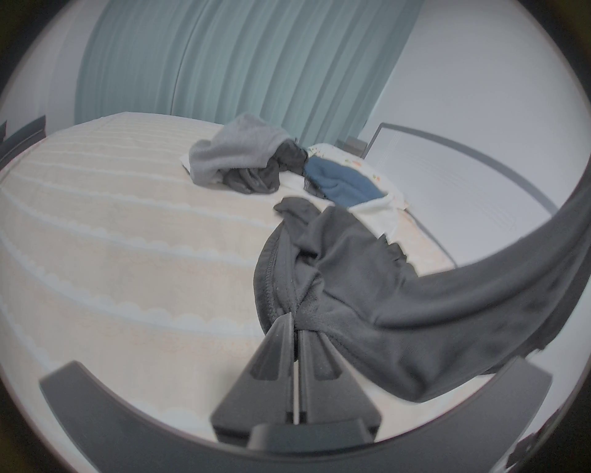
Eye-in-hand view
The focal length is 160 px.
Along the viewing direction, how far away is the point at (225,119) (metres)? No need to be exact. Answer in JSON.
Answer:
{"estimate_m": 1.10}
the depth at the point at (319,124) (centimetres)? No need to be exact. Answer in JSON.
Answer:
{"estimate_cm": 127}
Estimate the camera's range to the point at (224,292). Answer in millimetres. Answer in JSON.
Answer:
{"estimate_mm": 143}
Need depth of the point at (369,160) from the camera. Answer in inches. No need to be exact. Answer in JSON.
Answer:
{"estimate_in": 43}
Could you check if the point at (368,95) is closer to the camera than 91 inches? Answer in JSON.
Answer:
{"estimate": true}
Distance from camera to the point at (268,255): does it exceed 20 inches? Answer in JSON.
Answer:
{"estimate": false}
